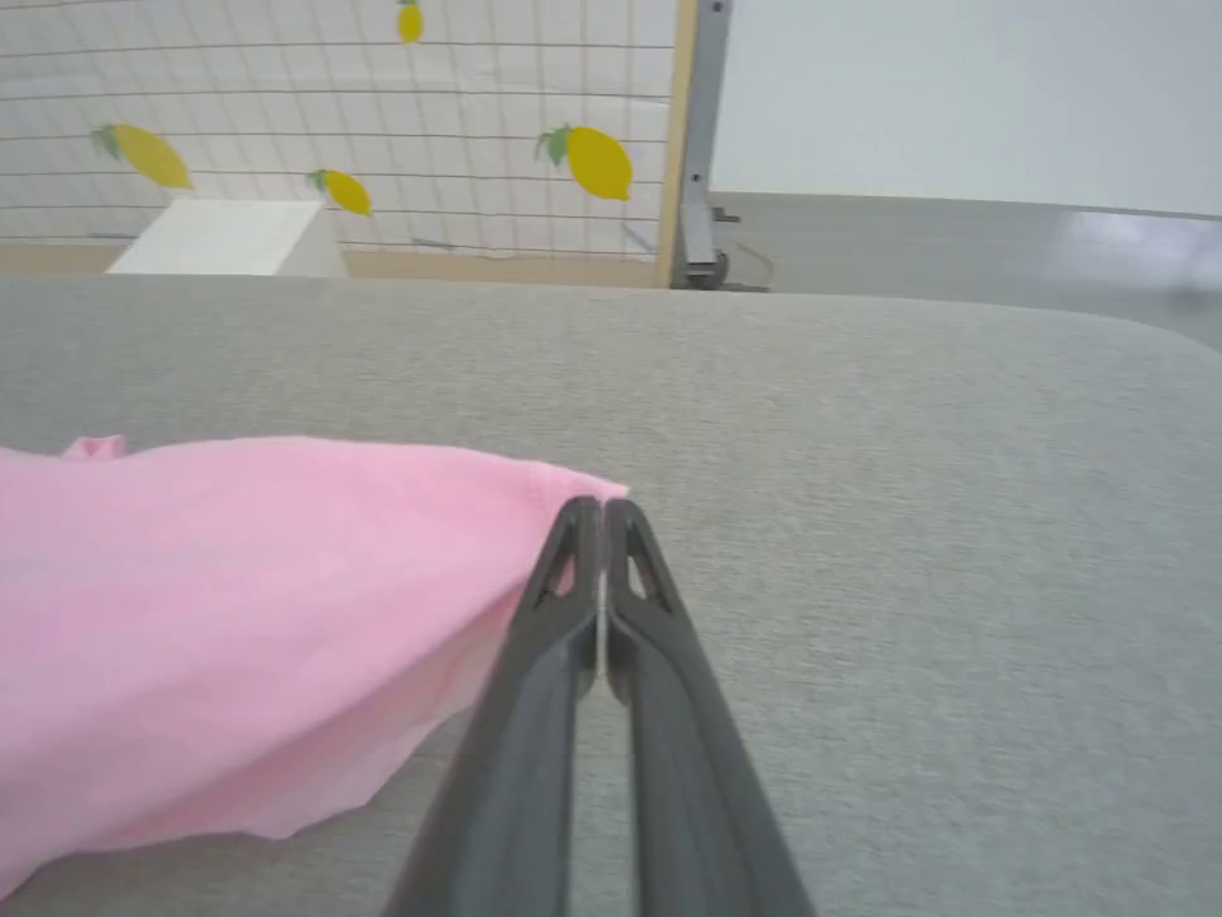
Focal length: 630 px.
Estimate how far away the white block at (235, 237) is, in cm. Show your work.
Real size ~ 24.8 cm
Edge pixels: (141, 236), (335, 239)
Size in the image = sqrt((335 - 141)**2 + (239 - 236)**2) = 194 px
Depth = focal length * real size / size in the image = 630 * 24.8 / 194 = 80.5 cm
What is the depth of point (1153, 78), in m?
0.79
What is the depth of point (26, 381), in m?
0.30
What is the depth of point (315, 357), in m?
0.31
